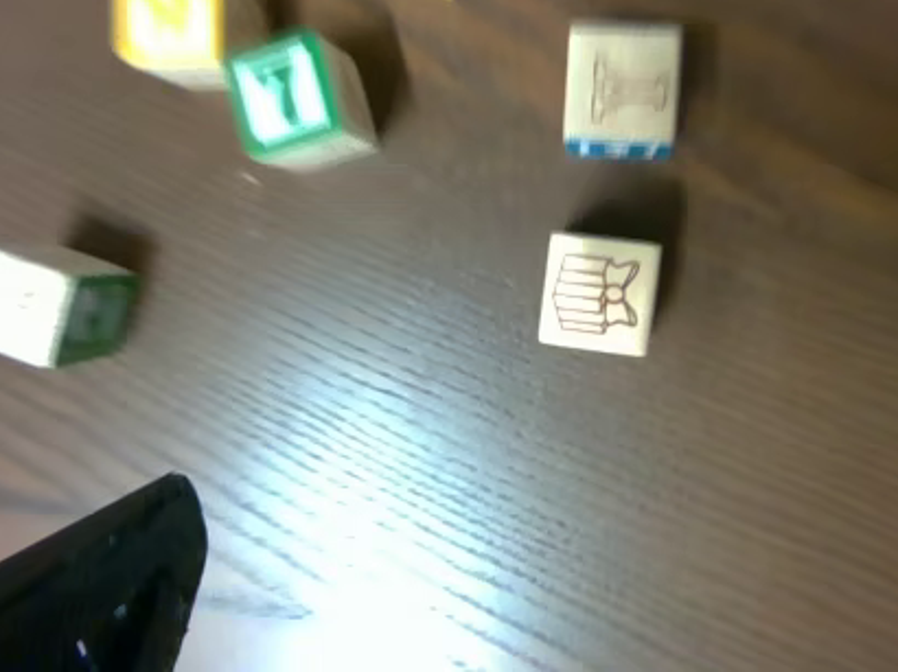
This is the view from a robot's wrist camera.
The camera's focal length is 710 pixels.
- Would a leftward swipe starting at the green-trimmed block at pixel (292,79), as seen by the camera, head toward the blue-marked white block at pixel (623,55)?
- No
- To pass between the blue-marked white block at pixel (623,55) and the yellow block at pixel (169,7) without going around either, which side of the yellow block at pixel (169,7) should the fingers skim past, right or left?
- Right
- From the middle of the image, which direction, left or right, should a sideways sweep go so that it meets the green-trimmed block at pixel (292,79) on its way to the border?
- Left
